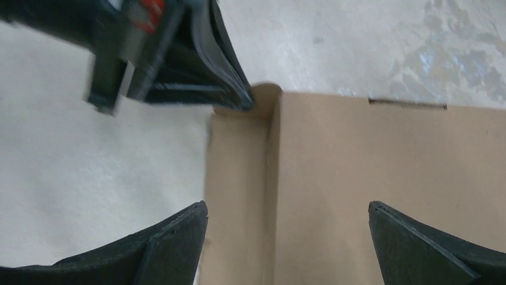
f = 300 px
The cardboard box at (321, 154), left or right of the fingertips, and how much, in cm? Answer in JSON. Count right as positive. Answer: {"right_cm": 2.1}
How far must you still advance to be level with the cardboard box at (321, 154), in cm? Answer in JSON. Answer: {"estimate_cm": 4.9}
